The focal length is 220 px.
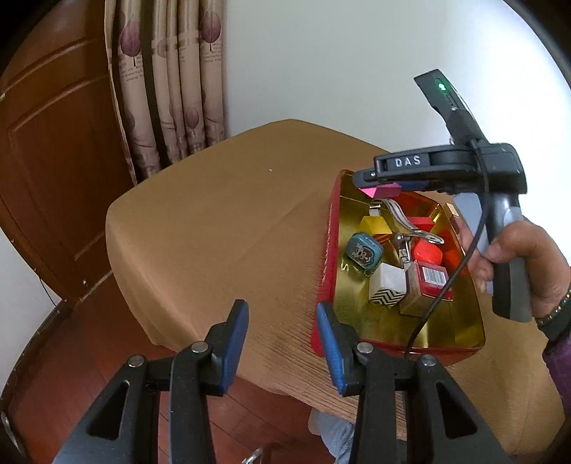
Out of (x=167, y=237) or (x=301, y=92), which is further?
(x=301, y=92)

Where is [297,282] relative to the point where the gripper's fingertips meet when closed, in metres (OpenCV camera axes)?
(0.015, 0.003, 0.095)

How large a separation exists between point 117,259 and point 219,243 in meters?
0.21

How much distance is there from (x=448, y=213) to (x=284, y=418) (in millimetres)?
735

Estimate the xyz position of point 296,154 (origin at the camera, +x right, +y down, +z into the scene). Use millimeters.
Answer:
(28, -185, 417)

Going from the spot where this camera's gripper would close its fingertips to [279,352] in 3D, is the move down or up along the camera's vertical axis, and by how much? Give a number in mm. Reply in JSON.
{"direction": "down", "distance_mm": 58}

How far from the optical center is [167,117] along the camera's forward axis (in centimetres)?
56.8

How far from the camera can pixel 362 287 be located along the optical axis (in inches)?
8.76

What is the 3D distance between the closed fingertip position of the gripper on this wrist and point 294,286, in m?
0.09

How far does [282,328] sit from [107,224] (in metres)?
0.32

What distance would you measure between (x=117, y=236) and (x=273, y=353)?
27.1 centimetres

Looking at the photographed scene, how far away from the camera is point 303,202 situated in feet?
1.02

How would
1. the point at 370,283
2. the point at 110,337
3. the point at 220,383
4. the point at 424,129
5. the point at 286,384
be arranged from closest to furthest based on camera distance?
1. the point at 220,383
2. the point at 286,384
3. the point at 370,283
4. the point at 424,129
5. the point at 110,337

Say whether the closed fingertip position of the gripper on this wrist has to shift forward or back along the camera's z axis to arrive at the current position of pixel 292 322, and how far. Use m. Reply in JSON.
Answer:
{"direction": "forward", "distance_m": 0.065}

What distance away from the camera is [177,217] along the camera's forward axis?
0.28 meters

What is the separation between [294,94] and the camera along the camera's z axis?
56.0 cm

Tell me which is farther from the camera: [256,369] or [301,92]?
[301,92]

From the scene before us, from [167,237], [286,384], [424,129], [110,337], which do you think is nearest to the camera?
[286,384]

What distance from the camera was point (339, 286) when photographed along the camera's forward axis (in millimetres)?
221

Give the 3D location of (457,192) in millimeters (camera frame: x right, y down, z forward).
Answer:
(133, -41, 124)

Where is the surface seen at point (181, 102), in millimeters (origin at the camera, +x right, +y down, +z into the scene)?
(-354, -500, 588)

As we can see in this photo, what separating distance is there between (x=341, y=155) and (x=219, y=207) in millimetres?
292

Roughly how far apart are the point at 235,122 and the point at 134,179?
43.9cm

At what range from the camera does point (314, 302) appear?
0.21 m

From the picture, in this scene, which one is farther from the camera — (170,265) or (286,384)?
(170,265)

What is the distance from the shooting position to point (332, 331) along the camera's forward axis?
0.09 meters

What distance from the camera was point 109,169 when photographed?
0.54 m
